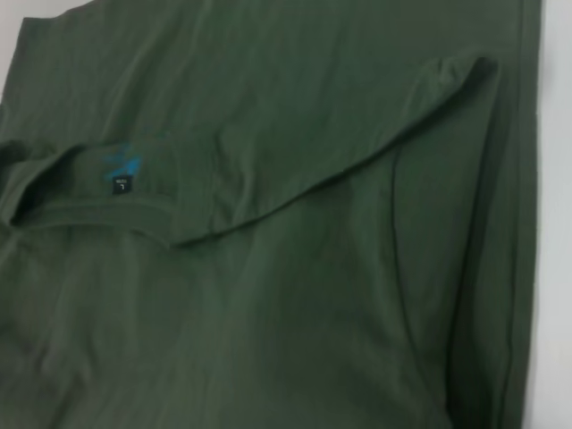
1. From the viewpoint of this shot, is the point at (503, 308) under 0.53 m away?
Yes.
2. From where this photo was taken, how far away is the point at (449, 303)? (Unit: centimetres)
The camera sees the point at (449, 303) at a depth of 25.7 cm.
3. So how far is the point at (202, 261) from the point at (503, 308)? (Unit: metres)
The distance from the point at (202, 261) to the point at (503, 308) is 0.178 m.
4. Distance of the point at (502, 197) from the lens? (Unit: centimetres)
Measured from the camera, the point at (502, 197) is 26.9 cm away.
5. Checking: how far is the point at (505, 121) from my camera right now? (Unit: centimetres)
The depth of the point at (505, 121) is 28.7 cm.
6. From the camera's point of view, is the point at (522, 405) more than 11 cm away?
Yes.
